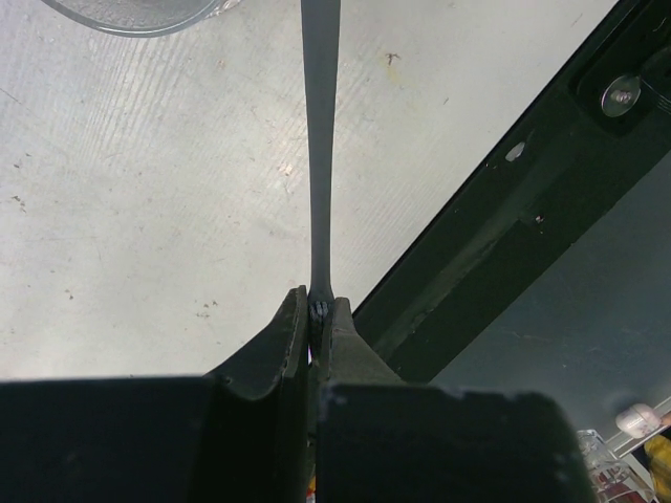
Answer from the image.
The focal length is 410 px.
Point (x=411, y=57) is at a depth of 26.5 cm.
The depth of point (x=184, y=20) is 13.6 cm.
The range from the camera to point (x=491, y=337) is 43.3 cm.
